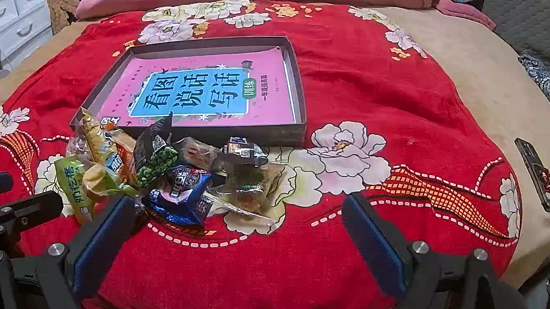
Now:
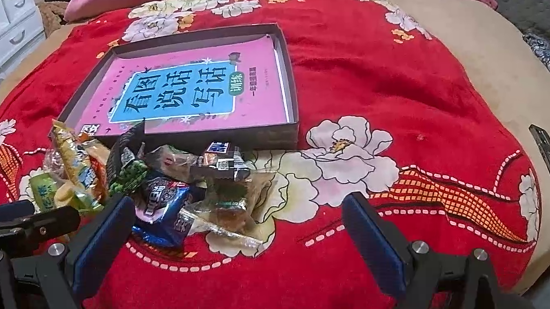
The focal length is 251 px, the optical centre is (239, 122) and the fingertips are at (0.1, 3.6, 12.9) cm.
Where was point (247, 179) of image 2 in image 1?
[264, 166]
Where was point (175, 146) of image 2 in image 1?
[197, 139]
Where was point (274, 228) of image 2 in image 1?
[284, 211]
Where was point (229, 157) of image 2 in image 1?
[250, 147]
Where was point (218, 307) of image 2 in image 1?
[234, 281]
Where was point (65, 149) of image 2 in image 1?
[93, 135]
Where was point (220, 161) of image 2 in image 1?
[242, 150]
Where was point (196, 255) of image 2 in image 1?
[215, 233]
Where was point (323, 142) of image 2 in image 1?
[326, 142]
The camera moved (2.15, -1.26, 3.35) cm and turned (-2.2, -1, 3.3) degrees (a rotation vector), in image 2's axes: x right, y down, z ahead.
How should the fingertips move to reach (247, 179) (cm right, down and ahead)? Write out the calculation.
In image 1: (264, 166)
Lens distortion: small
Corrected for the turn = (264, 166) rotated by (2.2, 1, -3.3) degrees = (270, 155)
Shift in y = 155 - 179 = -24 px
Pixels from centre = 155 - 122 = 33 px
Depth = (focal length × move down - pixels from centre × move ahead) / shift = (251 × (-1.26) - 33 × 3.35) / (-24) = (-316.26 - 110.55) / (-24) = -426.81 / (-24) = 17.8 cm
Right of the camera = (x - centre x) × depth / focal length = (247 - 239) × 17.8 / 251 = 0.6 cm
Down from the camera = (y - centre y) × depth / focal length = (179 - 122) × 17.8 / 251 = 4.0 cm
Offset = (right, down, depth) - fingertips = (0.6, 4.0, 17.8) - (0.1, 3.6, 12.9) = (0.5, 0.4, 4.9) cm
Between the fingers? no
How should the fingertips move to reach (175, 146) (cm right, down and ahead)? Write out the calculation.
In image 1: (197, 139)
Lens distortion: small
Corrected for the turn = (197, 139) rotated by (2.2, 1, -3.3) degrees = (202, 132)
Shift in x = 202 - 175 = 27 px
Pixels from centre = 202 - 239 = -37 px
Depth = (focal length × move right - pixels from centre × move ahead) / shift = (251 × 2.15 - (-37) × 3.35) / 27 = (539.65 - (-123.95)) / 27 = 663.6 / 27 = 24.6 cm
Right of the camera ≈ -6.5 cm
Down from the camera ≈ 2.4 cm
Offset = (right, down, depth) - fingertips = (-6.5, 2.4, 24.6) - (0.1, 3.6, 12.9) = (-6.6, -1.2, 11.7) cm
Between the fingers? no
